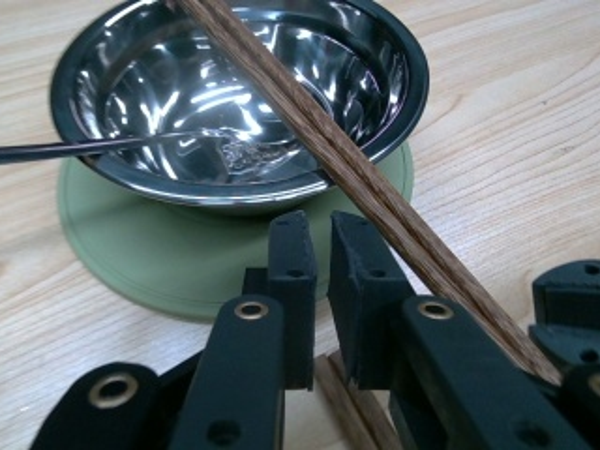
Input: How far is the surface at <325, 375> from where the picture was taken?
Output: 13.3 centimetres
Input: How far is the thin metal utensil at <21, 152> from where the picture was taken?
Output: 10.3 centimetres
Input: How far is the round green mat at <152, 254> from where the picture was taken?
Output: 15.7 centimetres
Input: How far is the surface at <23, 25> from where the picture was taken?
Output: 25.5 centimetres
